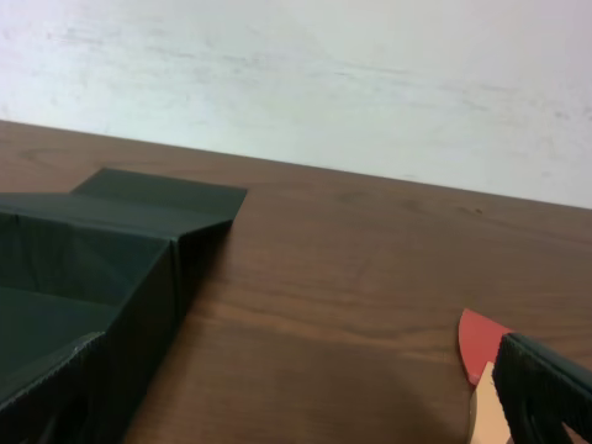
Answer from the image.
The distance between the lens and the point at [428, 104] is 53.7 cm.
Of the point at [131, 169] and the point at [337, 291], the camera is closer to the point at [337, 291].
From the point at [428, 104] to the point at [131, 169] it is 41.2 cm.
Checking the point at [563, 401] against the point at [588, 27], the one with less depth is the point at [563, 401].
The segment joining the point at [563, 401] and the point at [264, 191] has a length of 47.4 cm.
